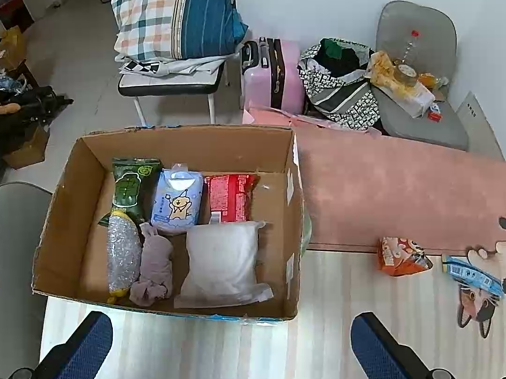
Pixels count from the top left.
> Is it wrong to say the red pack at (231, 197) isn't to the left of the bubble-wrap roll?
No
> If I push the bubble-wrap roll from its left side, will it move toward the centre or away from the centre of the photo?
Toward the centre
